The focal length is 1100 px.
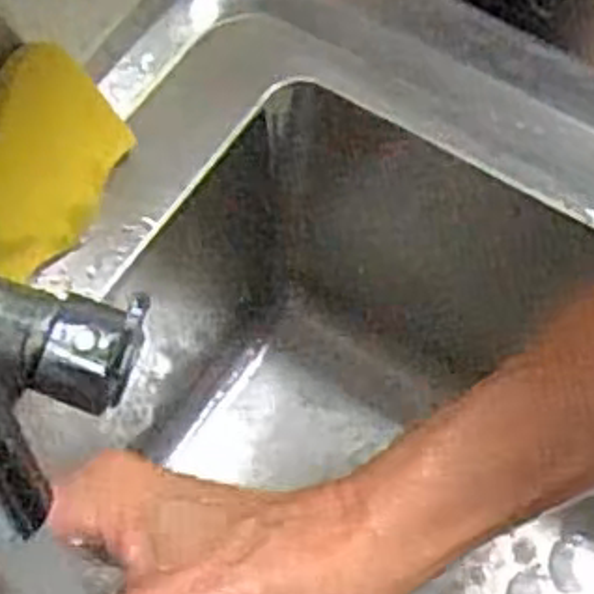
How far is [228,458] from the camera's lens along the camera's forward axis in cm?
68.0

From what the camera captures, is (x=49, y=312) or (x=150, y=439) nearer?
(x=49, y=312)

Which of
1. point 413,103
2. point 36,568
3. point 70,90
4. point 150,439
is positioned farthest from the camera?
point 150,439

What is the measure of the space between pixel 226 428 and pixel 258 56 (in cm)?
24.6

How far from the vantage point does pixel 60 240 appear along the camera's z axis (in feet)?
1.633

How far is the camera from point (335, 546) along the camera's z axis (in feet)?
1.082

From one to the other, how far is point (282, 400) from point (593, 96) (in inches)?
10.73

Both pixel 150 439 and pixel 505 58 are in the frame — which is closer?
pixel 505 58

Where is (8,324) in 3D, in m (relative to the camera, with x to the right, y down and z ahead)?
(-0.115, 0.011, 0.432)

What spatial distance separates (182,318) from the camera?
64.1cm

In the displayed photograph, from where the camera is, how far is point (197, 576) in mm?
317

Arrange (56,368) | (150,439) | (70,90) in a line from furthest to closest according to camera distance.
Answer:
(150,439) > (70,90) > (56,368)

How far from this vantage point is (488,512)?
339mm

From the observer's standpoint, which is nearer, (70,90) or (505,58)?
(70,90)

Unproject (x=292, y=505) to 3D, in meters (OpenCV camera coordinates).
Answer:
(-0.001, 0.066, 0.345)

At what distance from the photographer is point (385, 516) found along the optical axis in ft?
1.096

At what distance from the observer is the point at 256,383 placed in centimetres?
69.9

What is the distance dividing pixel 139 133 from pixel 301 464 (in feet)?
0.816

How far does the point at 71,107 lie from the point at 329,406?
288mm

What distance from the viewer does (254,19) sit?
1.827ft

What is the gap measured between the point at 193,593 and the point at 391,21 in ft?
1.116

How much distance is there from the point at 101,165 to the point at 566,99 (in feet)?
0.727

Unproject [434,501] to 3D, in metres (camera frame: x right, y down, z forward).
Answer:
(0.042, 0.063, 0.336)
